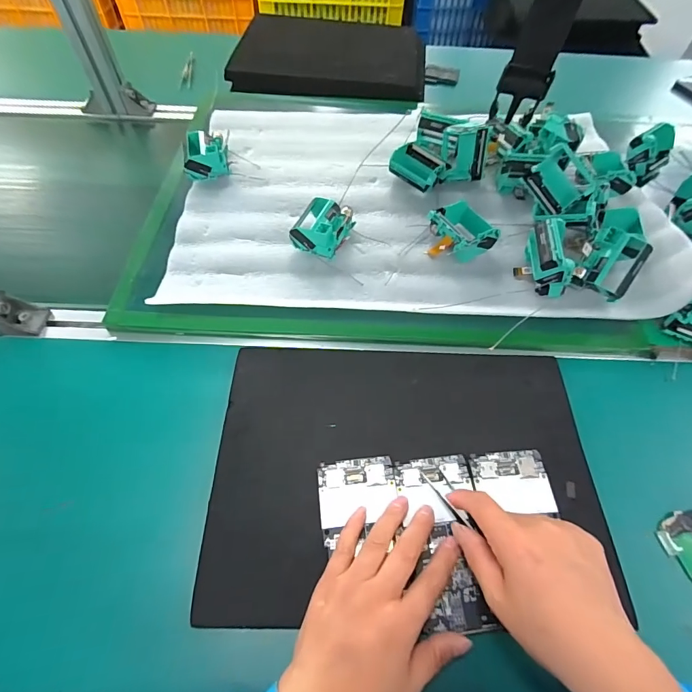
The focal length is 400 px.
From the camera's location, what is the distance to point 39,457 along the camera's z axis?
544mm

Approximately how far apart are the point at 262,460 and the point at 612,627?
0.273m

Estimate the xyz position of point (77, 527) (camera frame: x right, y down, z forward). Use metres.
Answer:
(-0.404, 0.273, 0.595)

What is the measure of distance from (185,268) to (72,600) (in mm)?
518

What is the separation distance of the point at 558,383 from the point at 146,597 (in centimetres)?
72.4

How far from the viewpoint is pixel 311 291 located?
0.452 meters

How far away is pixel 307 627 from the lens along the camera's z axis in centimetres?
27.7

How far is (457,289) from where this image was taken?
455 mm

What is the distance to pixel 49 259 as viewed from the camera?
0.951 m

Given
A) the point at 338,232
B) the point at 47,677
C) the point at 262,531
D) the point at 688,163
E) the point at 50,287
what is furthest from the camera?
the point at 50,287

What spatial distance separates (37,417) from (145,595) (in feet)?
1.170

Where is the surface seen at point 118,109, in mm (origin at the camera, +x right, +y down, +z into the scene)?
(-388, -403, 675)

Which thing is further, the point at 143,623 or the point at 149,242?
the point at 143,623

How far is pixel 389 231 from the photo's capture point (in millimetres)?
514

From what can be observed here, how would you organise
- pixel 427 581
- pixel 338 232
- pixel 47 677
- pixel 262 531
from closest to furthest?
pixel 427 581
pixel 262 531
pixel 338 232
pixel 47 677

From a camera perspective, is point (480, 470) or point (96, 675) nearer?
point (480, 470)

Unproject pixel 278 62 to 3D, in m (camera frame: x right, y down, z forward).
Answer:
(-0.138, -0.577, 0.805)

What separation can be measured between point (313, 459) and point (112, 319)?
273 mm

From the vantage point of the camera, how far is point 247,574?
0.317 m

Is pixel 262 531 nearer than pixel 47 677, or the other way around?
pixel 262 531

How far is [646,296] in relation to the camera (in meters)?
0.448

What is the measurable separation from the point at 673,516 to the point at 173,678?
30.17 inches

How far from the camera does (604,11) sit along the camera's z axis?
1075 millimetres
